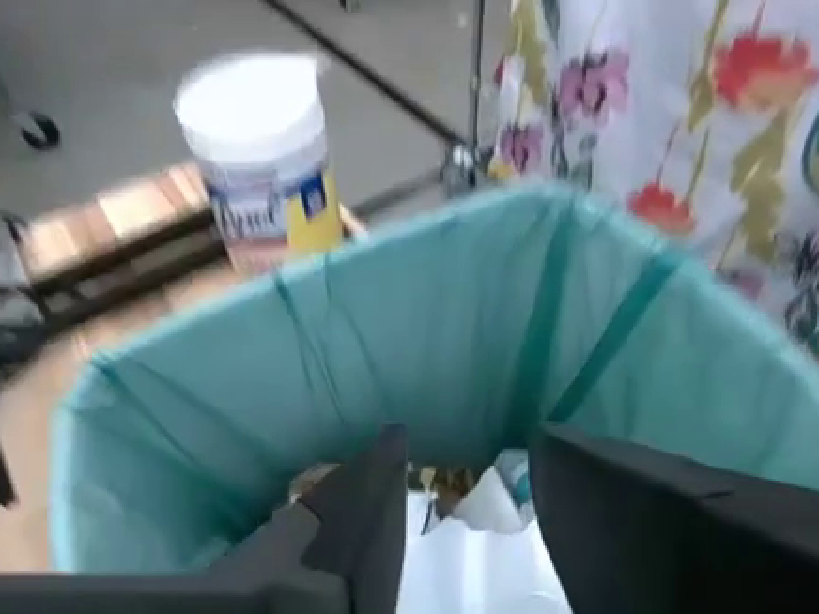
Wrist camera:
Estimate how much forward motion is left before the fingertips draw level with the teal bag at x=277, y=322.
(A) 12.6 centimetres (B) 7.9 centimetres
(A) 12.6 centimetres
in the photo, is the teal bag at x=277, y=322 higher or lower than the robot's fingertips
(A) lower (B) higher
(B) higher
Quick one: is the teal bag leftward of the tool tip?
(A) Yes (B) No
(A) Yes
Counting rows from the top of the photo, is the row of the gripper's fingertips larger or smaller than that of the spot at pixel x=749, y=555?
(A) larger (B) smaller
(B) smaller
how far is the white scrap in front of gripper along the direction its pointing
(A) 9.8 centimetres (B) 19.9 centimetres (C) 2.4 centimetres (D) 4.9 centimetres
(A) 9.8 centimetres
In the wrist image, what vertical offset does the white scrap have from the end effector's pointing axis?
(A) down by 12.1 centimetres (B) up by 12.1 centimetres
(A) down by 12.1 centimetres
